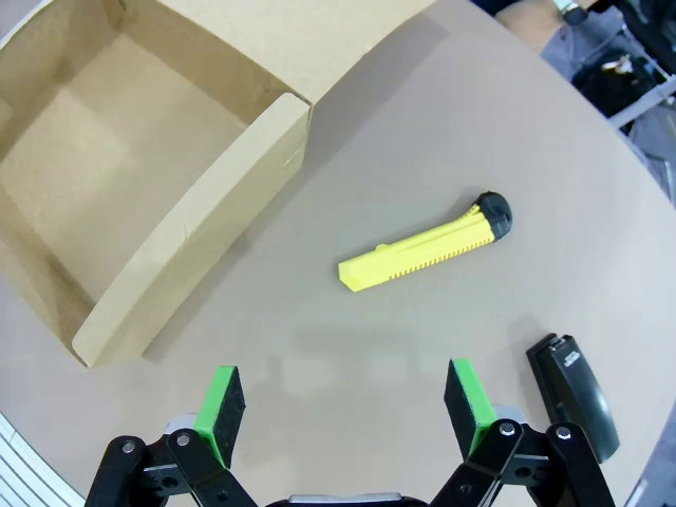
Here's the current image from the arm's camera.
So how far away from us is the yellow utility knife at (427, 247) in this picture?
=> roughly 0.268 m
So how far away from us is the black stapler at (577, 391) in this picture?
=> roughly 0.241 m
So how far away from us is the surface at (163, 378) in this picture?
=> roughly 0.237 m
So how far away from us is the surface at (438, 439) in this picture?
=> roughly 0.260 m
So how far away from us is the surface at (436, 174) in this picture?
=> roughly 0.290 m
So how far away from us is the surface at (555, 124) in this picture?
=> roughly 0.322 m
